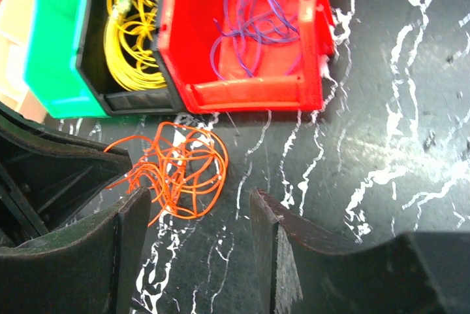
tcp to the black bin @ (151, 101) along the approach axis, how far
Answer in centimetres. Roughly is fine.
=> 14
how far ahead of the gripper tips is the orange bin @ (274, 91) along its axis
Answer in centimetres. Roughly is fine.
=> 9
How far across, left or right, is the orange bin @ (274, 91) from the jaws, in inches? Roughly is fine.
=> 2 right
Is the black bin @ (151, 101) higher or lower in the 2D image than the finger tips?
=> higher
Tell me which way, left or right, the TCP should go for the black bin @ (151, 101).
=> left
